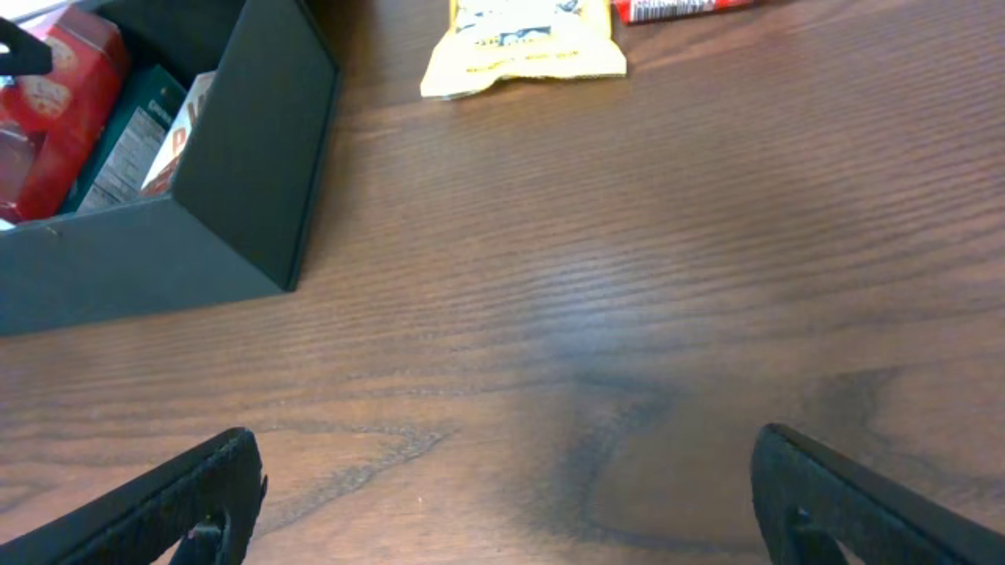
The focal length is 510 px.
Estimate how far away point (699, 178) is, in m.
0.229
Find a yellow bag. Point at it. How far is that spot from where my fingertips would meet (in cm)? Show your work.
Where the fingertips would meet: pixel (496, 467), depth ~ 9.5 cm
Yellow bag: pixel (525, 41), depth ~ 27.3 cm
Forward = object depth - fingertip depth = 27.3 - 9.5 = 17.8 cm
Right of the fingertips ~ 1.5 cm
Down from the fingertips ~ -16.4 cm
Straight-line distance = sqrt(forward**2 + right**2 + down**2) = sqrt(17.8**2 + 1.5**2 + (-16.4)**2) = 24.2 cm
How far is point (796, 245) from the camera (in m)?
0.201
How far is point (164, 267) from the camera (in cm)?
22.8
